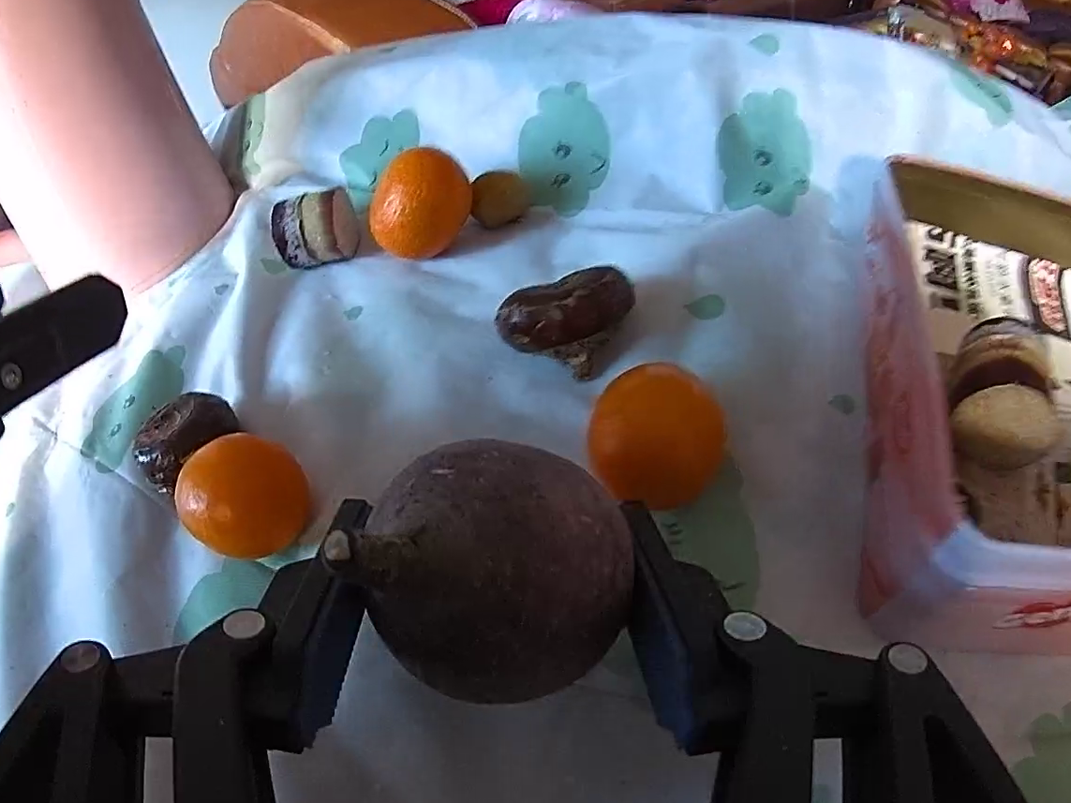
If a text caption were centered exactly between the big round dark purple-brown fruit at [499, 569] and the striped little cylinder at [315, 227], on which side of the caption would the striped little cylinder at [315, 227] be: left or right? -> left
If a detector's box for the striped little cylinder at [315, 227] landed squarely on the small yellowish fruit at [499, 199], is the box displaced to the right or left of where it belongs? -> right
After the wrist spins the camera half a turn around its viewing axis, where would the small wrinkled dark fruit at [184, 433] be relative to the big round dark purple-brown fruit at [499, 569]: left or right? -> right
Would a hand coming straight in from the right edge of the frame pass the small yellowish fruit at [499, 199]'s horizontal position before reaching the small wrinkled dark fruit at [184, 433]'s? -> yes
